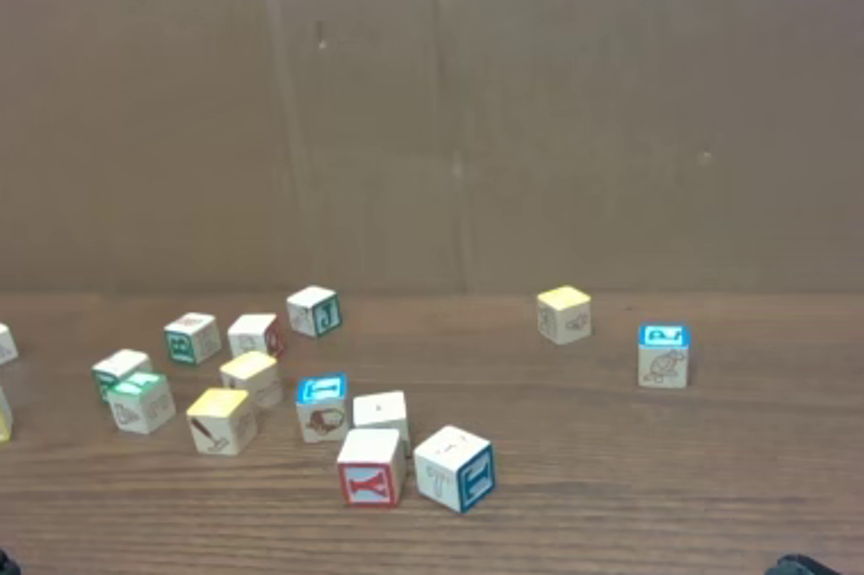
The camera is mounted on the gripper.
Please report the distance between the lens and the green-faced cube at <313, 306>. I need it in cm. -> In camera coordinates, the green-faced cube at <313, 306> has a depth of 59.7 centimetres.
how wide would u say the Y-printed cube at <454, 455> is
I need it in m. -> The breadth of the Y-printed cube at <454, 455> is about 0.047 metres.
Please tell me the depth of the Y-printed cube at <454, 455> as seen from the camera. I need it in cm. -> Measured from the camera, the Y-printed cube at <454, 455> is 38.4 centimetres away.
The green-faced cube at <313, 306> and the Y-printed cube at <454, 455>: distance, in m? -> In the real scene, the green-faced cube at <313, 306> and the Y-printed cube at <454, 455> are separated by 0.248 metres, point to point.
